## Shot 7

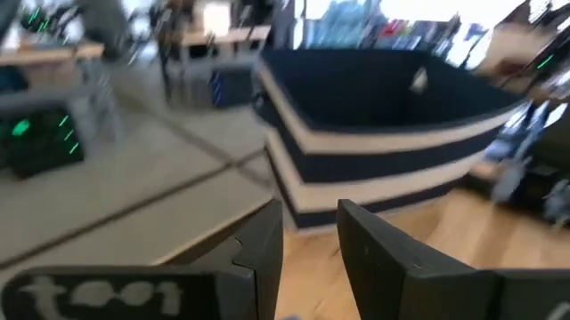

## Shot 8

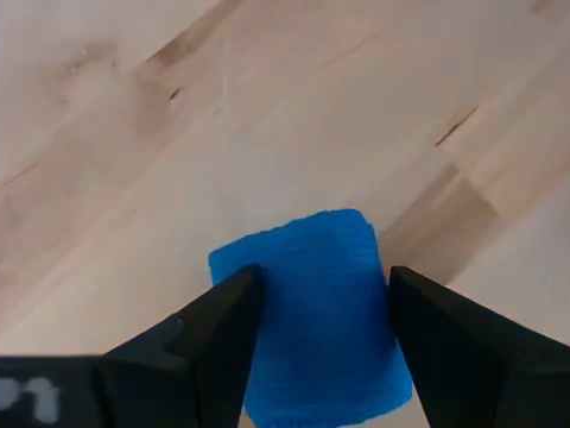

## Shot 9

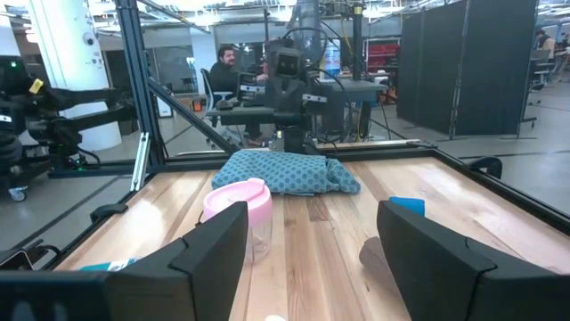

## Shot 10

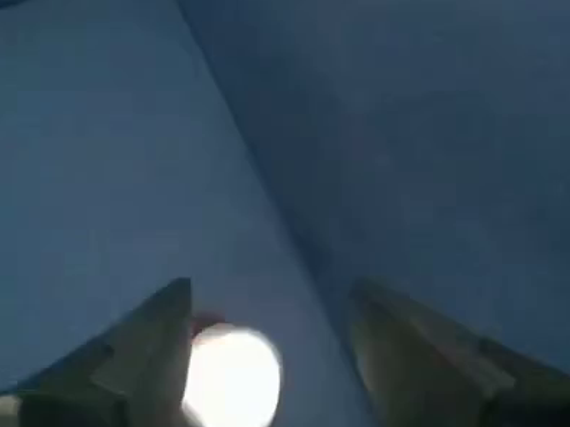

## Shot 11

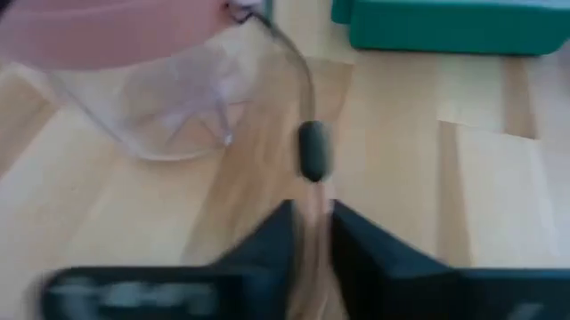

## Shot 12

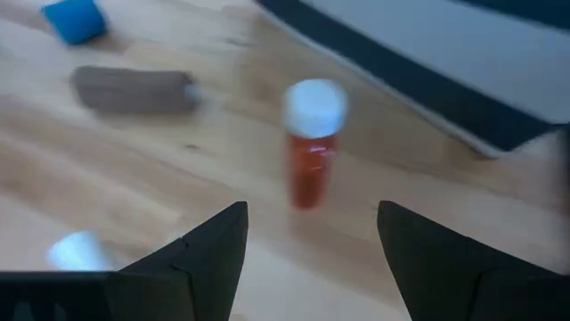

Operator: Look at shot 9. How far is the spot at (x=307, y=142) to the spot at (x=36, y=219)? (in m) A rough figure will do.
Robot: 2.8 metres
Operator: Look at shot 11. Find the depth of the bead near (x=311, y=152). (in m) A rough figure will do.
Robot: 0.1 metres
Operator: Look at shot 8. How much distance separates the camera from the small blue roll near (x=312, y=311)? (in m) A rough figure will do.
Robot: 0.1 metres
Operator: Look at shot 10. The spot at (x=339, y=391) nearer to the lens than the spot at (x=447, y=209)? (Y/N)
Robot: N
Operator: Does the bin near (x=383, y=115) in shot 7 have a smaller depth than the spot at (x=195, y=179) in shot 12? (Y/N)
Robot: N
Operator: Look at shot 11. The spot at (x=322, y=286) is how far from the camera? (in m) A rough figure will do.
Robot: 0.1 metres
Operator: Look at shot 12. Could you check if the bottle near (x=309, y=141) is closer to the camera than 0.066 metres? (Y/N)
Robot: N
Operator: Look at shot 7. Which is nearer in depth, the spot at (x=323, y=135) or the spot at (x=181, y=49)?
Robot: the spot at (x=323, y=135)
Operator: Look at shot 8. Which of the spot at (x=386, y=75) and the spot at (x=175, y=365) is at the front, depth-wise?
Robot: the spot at (x=175, y=365)
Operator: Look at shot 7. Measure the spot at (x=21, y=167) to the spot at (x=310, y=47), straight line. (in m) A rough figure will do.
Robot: 2.6 metres
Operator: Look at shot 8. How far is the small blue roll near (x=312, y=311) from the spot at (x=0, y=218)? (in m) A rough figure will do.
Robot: 0.1 metres
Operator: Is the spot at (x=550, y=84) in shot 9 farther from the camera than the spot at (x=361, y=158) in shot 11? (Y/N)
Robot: Y
